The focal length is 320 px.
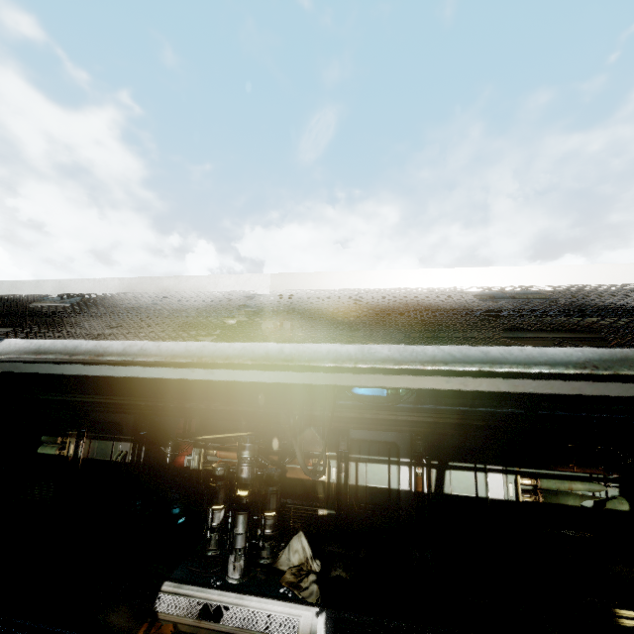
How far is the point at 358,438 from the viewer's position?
290 inches

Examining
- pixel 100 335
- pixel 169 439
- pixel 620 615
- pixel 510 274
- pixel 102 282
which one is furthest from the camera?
pixel 169 439

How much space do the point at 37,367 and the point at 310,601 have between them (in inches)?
260

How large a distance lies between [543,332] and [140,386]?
745 centimetres

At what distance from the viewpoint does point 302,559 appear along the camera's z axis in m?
6.30

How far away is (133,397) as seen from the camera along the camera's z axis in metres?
7.20

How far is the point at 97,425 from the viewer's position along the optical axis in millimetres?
8703

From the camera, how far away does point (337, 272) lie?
108 inches

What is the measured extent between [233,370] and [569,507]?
8.59 metres

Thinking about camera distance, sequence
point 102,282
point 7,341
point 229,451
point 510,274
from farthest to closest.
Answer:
point 229,451 → point 102,282 → point 510,274 → point 7,341

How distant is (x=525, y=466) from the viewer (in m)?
6.64

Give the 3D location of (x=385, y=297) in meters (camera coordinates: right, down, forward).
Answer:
(0.52, -0.14, 2.37)

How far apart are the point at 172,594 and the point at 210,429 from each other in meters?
3.22

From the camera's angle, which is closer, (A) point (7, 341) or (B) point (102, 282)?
(A) point (7, 341)

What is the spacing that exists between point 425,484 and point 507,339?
6.30 m

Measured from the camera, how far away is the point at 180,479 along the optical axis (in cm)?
977

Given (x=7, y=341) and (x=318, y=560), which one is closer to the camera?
(x=7, y=341)

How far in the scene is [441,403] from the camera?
802 cm

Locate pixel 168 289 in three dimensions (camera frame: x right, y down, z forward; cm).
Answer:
(-141, -26, 302)

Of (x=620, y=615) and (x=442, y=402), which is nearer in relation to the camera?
(x=620, y=615)

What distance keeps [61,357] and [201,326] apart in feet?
4.62

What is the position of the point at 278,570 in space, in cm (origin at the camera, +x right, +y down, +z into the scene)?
(-74, 492, 616)

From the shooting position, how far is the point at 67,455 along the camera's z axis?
8.64 m
